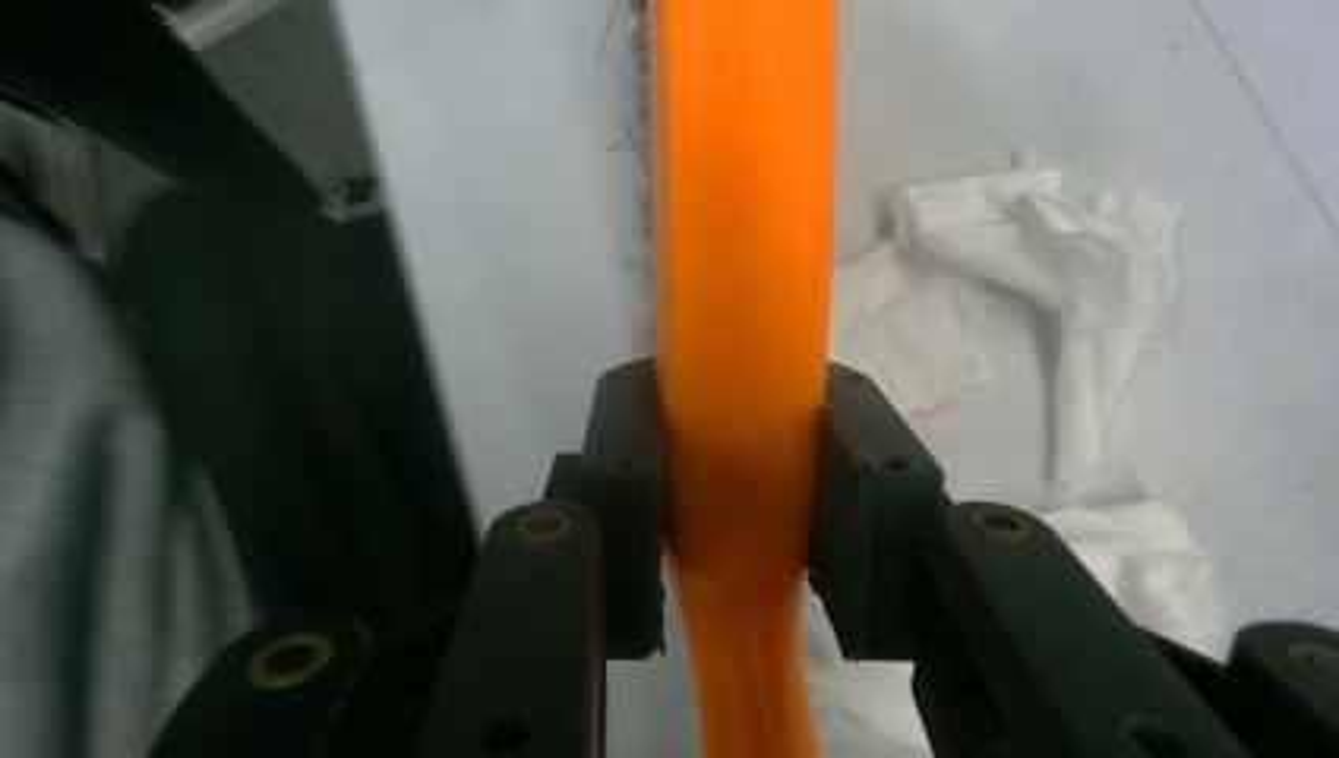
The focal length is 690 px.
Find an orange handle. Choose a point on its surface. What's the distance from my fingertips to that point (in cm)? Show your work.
Where the fingertips would meet: pixel (722, 418), depth ≈ 11.2 cm
Orange handle: pixel (740, 52), depth ≈ 8.0 cm
Ahead = object depth - fingertip depth = 8.0 - 11.2 = -3.2 cm
Right of the fingertips ≈ 0.0 cm
Down from the fingertips ≈ -4.5 cm
Total distance = √(ahead² + right² + down²) = √((-3.2)² + 0.0² + (-4.5)²) = 5.5 cm
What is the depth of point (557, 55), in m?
0.184
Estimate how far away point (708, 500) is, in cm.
9.1
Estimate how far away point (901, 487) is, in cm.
7.5
